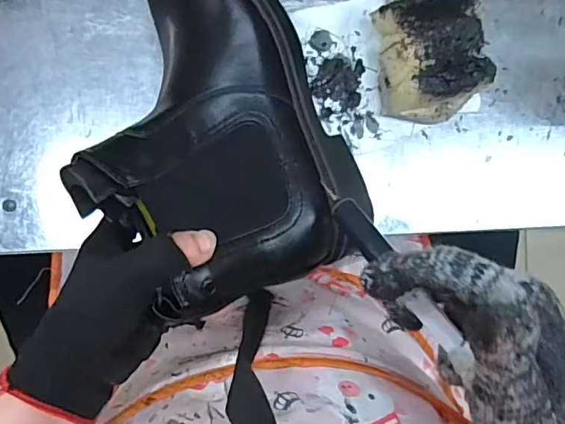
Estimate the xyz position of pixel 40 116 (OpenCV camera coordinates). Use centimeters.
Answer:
(-20.1, -7.9, 44.1)

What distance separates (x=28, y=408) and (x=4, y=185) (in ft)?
0.77

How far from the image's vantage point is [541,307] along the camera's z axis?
0.767ft

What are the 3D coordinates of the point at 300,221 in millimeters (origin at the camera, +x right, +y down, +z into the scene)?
(13, 6, 337)

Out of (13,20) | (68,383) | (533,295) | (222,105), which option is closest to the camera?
(533,295)

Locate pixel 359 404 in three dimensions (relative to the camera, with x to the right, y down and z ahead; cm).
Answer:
(4.8, 11.9, 30.7)

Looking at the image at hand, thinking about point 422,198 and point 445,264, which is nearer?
point 445,264

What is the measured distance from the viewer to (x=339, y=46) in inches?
17.70

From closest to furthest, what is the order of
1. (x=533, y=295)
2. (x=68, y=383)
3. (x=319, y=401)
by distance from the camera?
(x=533, y=295)
(x=68, y=383)
(x=319, y=401)

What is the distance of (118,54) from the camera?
44.3 centimetres

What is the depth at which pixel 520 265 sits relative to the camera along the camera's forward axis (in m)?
1.25

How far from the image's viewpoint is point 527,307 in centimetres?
23.3

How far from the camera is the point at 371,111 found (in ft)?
1.51

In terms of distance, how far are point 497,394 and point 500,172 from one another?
30.2 cm

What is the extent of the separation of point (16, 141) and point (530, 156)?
0.46 metres

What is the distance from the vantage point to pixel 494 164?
1.544ft

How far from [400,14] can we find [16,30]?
31.1cm

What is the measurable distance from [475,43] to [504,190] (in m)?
0.14

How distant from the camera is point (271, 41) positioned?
14.23 inches

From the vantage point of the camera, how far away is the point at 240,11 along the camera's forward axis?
36.8 centimetres

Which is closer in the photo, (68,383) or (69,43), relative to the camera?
(68,383)

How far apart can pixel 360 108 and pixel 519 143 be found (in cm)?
15.8

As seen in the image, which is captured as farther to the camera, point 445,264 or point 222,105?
point 222,105
